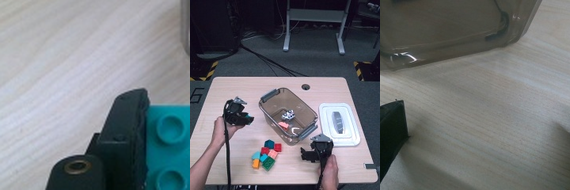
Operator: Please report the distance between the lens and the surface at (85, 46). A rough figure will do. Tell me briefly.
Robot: That's 0.24 meters.
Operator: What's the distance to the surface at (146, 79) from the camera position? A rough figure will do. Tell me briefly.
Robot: Depth: 0.23 meters.
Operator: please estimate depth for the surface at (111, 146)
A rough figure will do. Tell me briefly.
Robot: Somewhere near 0.08 meters.
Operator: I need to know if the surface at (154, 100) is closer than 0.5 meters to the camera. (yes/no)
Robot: yes
